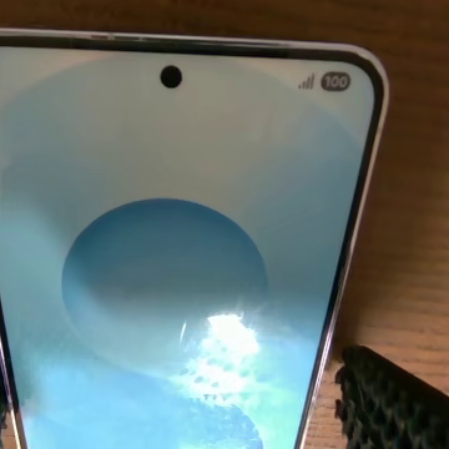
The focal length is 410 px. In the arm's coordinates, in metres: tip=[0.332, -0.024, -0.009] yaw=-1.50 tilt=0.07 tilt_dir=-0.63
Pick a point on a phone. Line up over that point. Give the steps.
Phone: at (168, 151)
Going straight down, the gripper lands at: (177, 368)
Error right in the picture ≈ -0.001 m
Error up in the picture ≈ 0.052 m
Picture right, in the arm's axes = (cos(yaw), sin(yaw)) = (cos(-1.50), sin(-1.50)) = (0.071, -0.997)
Picture up, in the arm's axes = (-sin(yaw), cos(yaw)) = (0.997, 0.071)
Move = error right * picture right + error up * picture up = -0.001 * (0.071, -0.997) + 0.052 * (0.997, 0.071) = (0.052, 0.005) m
Goal = tip + move = (0.332, -0.024) + (0.052, 0.005) = (0.384, -0.019) m
Distance to move = sqrt(0.052^2 + 0.005^2) = 0.052 m
Lined up to begin with (within 0.02 m)? 0.052 >= 0.02, so no
